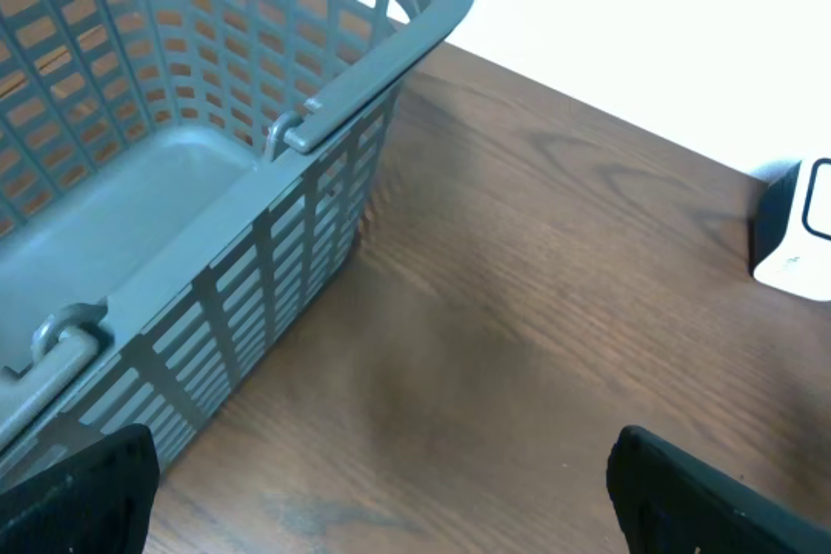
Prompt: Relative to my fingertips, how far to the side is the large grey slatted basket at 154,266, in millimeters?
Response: left: 72 millimeters

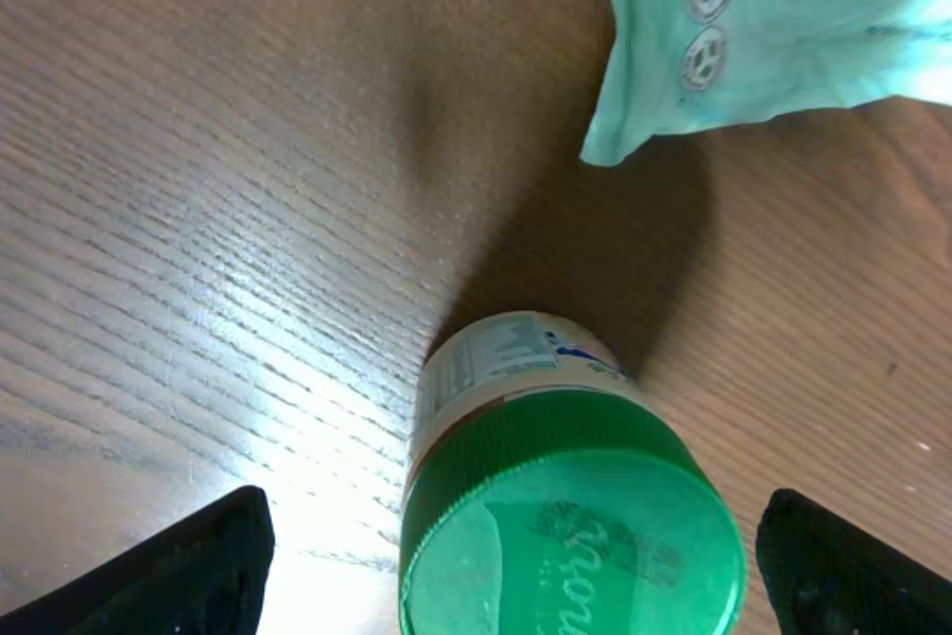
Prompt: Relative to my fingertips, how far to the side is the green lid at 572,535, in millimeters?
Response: right: 11 millimeters

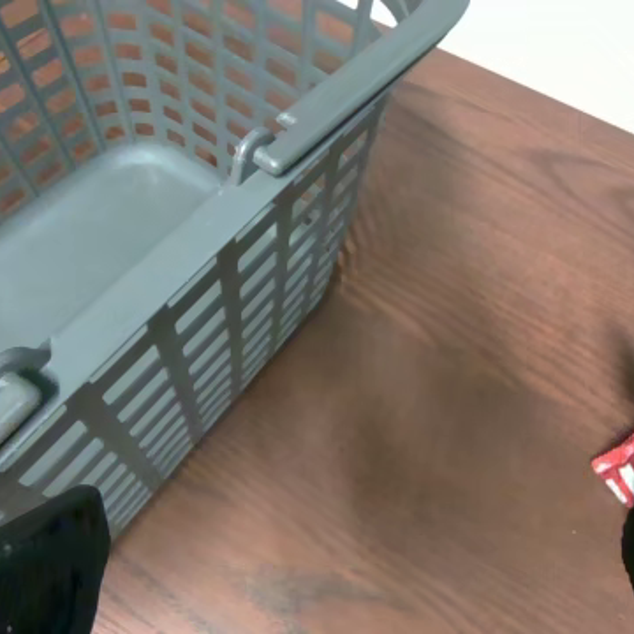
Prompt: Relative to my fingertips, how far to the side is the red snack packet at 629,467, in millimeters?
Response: right: 200 millimeters

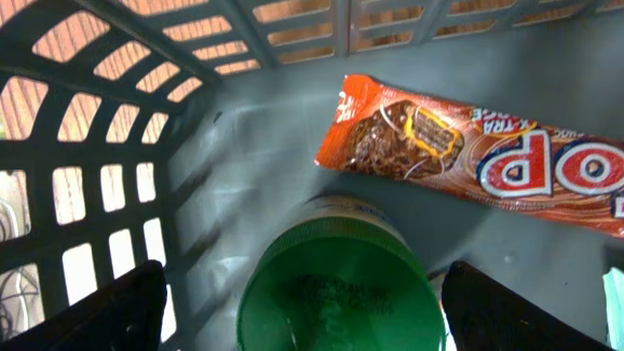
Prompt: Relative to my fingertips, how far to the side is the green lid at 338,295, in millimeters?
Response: right: 10 millimeters

